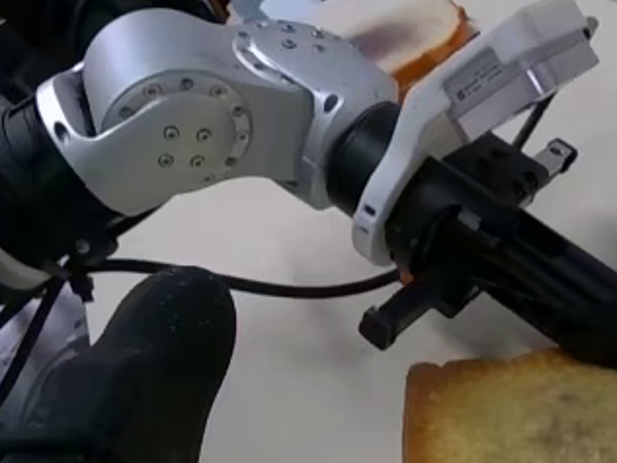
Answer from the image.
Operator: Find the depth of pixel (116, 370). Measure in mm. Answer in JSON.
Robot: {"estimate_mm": 79}
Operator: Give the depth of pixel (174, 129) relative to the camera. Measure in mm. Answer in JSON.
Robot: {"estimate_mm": 294}
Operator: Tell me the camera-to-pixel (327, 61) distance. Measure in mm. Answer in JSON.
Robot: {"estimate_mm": 313}
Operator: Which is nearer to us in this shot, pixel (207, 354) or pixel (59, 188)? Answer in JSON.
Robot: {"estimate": "pixel (207, 354)"}
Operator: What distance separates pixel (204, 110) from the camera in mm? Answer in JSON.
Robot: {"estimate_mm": 290}
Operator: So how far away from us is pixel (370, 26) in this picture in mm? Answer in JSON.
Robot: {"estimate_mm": 578}
